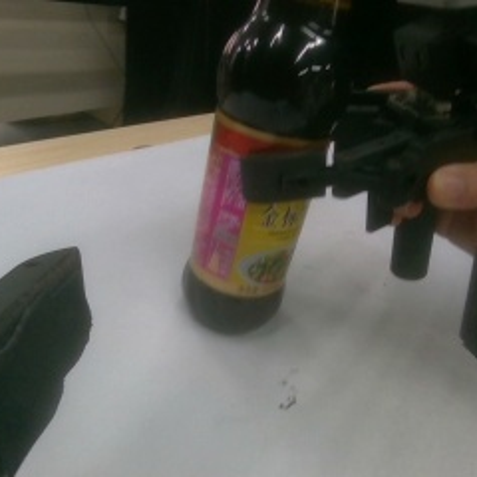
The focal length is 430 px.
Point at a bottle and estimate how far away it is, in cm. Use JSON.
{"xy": [283, 86], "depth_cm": 18.6}
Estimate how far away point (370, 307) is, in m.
0.322
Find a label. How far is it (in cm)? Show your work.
Position in the image: (245, 231)
Endpoints: (202, 197), (301, 224)
Size in the image = √((301 - 202)² + (224 - 197)²) = 103 px
Actual size ≈ 5.6 cm
Depth = focal length × actual size / size in the image = 430 × 5.6 / 103 = 23.4 cm
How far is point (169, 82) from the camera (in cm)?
155.4
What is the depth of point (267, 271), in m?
0.242
